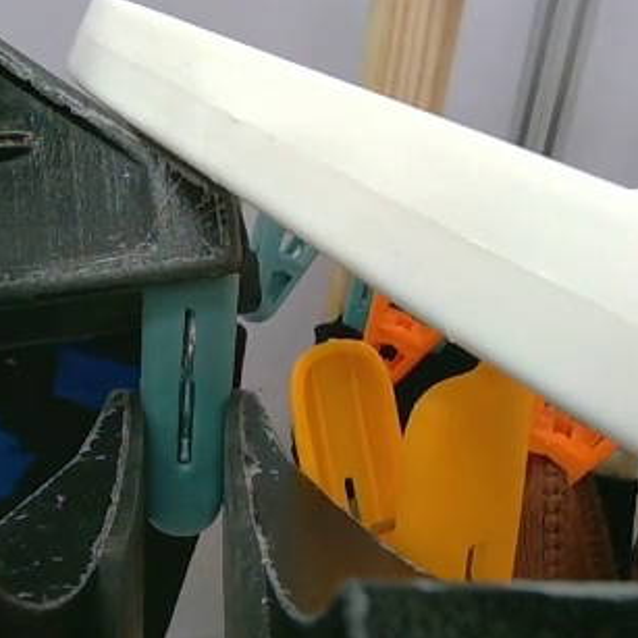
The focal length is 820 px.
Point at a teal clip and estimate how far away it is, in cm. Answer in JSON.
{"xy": [185, 379], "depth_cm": 12.8}
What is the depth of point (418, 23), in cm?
40.4
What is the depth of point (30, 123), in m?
0.121
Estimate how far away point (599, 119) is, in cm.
58.7
